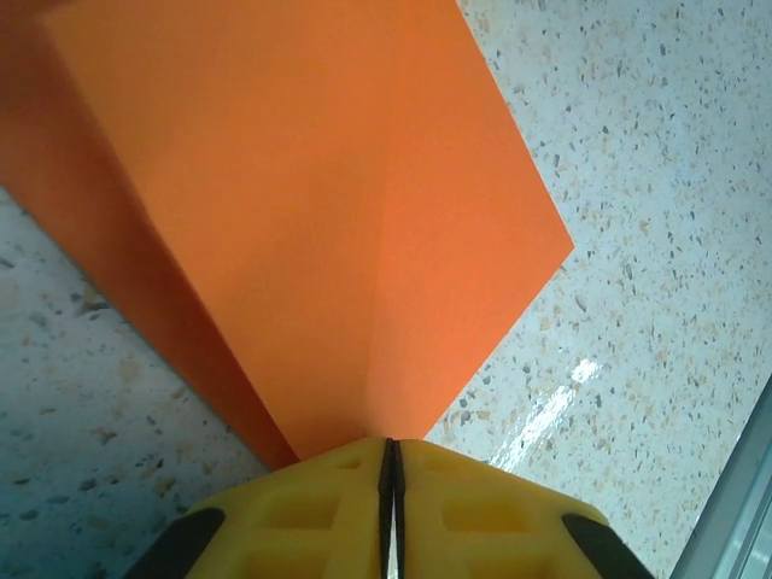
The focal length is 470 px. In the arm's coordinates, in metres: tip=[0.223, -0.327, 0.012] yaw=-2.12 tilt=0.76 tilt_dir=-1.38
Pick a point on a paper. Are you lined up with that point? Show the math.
Paper: at (315, 205)
Where the gripper would land if lowered straight down: (382, 456)
Offset right in the picture: about -0.019 m
Offset up in the picture: about 0.048 m
Picture right, in the arm's axes = (cos(yaw), sin(yaw)) = (cos(-2.12), sin(-2.12)) = (-0.522, -0.853)
Picture up, in the arm's axes = (-sin(yaw), cos(yaw)) = (0.853, -0.522)
Move = offset right * picture right + offset up * picture up = -0.019 * (-0.522, -0.853) + 0.048 * (0.853, -0.522) = (0.051, -0.009) m
New position = tip + move = (0.223, -0.327) + (0.051, -0.009) = (0.274, -0.336) m
Length of the move = sqrt(0.051^2 + (-0.009)^2) = 0.052 m
Lined up (within 0.02 m)? 0.052 >= 0.02, so no
